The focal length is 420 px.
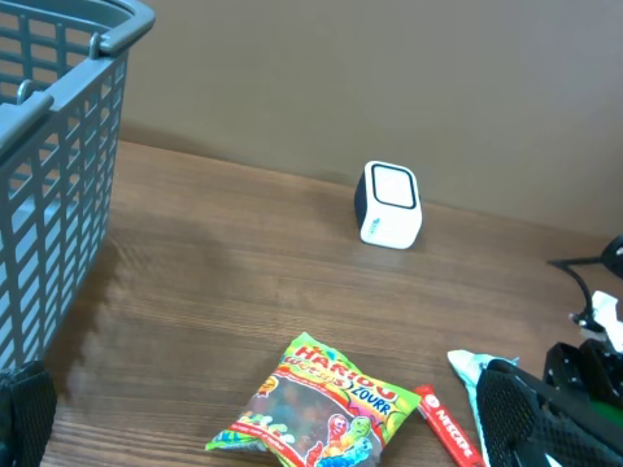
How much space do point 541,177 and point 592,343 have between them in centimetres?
47.6

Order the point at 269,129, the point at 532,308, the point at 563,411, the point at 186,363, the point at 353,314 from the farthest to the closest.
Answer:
the point at 269,129, the point at 532,308, the point at 353,314, the point at 186,363, the point at 563,411

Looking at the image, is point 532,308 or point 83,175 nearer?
point 83,175

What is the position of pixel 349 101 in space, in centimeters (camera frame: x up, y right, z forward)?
(21.8, 6.2, 70.7)

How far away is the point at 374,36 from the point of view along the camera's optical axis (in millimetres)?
647

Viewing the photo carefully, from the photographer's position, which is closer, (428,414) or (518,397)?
(518,397)

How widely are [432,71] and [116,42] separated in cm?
53.9

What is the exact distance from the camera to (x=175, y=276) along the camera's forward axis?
501 millimetres

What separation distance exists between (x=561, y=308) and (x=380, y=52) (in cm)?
48.1

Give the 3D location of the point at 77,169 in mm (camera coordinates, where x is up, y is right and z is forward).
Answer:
(47, -172, 294)

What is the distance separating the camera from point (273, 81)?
67.6 cm

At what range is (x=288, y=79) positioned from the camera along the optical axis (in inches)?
26.69

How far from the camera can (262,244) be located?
1.959 feet

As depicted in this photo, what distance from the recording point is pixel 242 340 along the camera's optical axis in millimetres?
458

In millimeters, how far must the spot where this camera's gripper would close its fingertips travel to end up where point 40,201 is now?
219

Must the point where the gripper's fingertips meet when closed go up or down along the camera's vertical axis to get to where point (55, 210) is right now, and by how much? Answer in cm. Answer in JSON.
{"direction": "up", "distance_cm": 4.9}

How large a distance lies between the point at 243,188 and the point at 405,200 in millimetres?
260

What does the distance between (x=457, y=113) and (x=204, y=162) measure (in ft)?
1.44

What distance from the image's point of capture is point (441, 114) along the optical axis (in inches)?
28.88

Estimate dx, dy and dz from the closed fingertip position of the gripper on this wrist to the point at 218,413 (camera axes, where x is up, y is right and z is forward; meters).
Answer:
(-0.134, -0.077, 0.291)

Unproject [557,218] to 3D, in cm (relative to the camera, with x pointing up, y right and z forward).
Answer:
(3.0, 48.9, 88.8)

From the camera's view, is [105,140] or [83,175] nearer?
[83,175]

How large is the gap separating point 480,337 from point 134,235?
0.48m

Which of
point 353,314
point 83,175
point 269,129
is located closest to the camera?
point 83,175

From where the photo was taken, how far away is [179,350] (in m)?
0.42

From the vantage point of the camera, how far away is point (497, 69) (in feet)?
2.27

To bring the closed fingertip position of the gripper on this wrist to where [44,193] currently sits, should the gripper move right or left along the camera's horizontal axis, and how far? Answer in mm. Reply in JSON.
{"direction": "left", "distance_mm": 155}
